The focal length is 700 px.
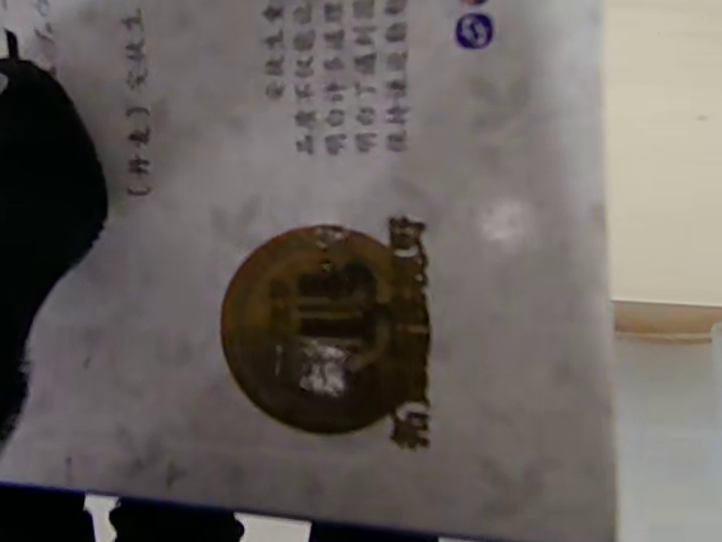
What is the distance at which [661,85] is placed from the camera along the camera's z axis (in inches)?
8.15

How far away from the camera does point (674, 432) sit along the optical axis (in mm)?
444

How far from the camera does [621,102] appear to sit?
216 millimetres

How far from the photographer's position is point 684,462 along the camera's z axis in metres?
0.44

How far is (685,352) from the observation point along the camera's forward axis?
18.41 inches

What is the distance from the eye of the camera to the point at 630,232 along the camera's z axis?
0.30 meters

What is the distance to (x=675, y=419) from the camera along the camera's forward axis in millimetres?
448

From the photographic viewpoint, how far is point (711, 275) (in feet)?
1.11

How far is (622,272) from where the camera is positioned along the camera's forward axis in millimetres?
338
